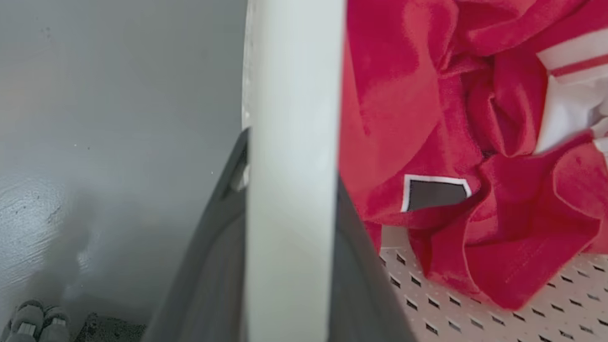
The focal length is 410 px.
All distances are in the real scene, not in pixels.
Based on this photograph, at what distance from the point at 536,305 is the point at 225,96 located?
0.269 m

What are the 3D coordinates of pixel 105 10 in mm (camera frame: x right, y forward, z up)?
(-157, 299, 127)

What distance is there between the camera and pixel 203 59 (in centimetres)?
34.3

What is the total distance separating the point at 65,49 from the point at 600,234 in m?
0.363

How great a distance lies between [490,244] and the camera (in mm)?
209

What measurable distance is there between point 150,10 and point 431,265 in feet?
0.904

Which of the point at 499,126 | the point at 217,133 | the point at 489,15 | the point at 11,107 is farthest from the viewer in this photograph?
the point at 217,133

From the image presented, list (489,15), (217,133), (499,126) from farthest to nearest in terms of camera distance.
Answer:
(217,133) → (499,126) → (489,15)

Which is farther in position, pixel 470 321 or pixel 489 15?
pixel 470 321

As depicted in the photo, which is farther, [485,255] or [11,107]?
[11,107]

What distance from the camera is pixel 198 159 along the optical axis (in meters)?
0.374

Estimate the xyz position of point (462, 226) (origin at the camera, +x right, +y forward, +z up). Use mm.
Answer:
(73, 200, -25)

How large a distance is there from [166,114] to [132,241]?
0.128 metres

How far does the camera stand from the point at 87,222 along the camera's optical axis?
359mm

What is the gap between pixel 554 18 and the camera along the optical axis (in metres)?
0.162

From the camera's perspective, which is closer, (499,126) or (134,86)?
(499,126)

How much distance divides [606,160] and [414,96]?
116mm

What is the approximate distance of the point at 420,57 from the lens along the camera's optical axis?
0.131 m

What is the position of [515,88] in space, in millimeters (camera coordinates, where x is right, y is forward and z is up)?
(95, 189, 38)

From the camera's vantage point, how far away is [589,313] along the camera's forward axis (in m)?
0.211

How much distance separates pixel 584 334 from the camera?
0.671ft

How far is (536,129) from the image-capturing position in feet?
0.647

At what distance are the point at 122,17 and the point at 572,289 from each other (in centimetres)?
34.1
